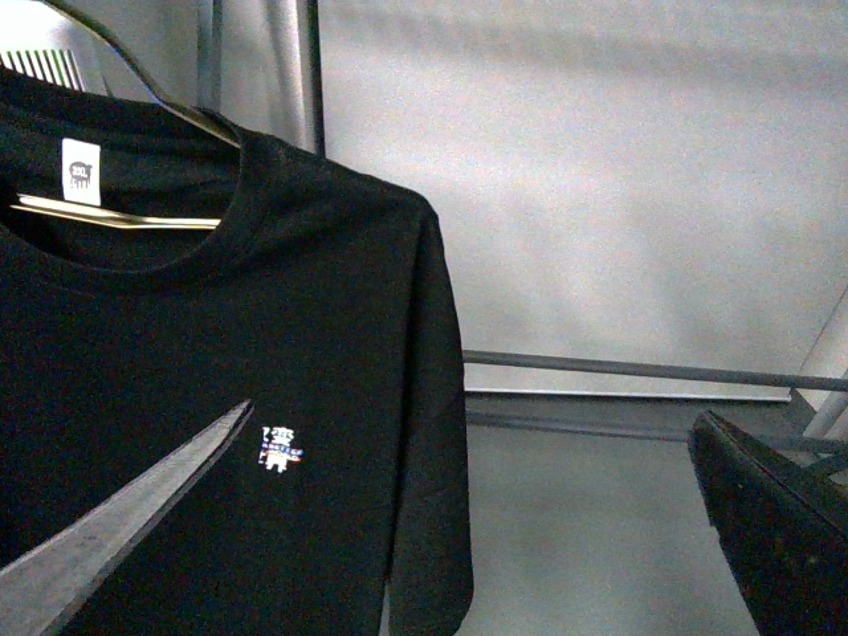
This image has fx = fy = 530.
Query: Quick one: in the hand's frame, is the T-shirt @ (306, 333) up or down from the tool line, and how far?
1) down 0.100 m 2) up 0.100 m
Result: 1) down 0.100 m
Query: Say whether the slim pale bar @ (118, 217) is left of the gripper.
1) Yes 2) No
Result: 1) Yes
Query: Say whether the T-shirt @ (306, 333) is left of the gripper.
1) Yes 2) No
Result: 1) Yes
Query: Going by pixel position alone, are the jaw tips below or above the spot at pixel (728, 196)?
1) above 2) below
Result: 2) below
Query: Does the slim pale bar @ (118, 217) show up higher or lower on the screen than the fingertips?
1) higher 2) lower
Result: 1) higher
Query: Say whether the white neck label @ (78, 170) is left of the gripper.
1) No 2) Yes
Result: 2) Yes
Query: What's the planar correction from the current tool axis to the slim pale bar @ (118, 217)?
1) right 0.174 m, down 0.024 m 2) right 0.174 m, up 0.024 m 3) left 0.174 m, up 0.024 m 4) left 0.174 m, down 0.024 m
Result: 4) left 0.174 m, down 0.024 m
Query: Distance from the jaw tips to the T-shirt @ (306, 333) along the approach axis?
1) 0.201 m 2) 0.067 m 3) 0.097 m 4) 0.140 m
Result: 1) 0.201 m
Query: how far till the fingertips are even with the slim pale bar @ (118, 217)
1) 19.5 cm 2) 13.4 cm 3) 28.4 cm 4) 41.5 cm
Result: 1) 19.5 cm
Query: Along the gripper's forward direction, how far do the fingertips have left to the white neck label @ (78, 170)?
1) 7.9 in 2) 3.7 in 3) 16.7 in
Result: 1) 7.9 in
